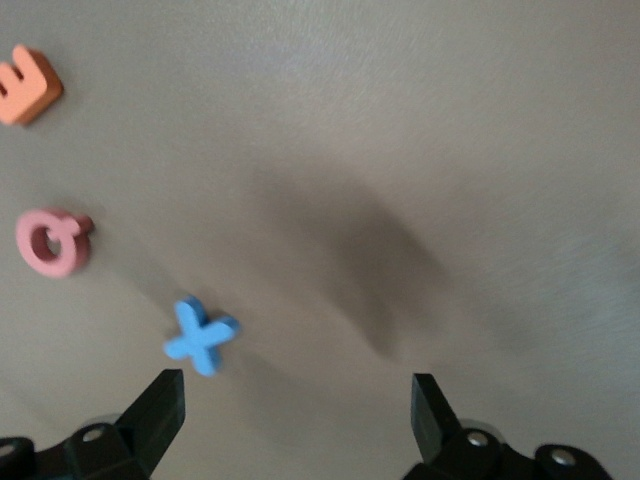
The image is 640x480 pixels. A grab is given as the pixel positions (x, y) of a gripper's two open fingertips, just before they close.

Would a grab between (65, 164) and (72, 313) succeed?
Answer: Yes

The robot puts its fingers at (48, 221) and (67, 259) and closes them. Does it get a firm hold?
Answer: No

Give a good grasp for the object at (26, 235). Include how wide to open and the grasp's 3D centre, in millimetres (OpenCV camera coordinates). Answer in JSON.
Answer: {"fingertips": [[33, 186], [81, 292]], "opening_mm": 55, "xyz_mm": [-128, -2, 186]}

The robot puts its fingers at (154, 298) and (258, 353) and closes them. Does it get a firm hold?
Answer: Yes

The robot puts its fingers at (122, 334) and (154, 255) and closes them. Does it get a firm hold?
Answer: No

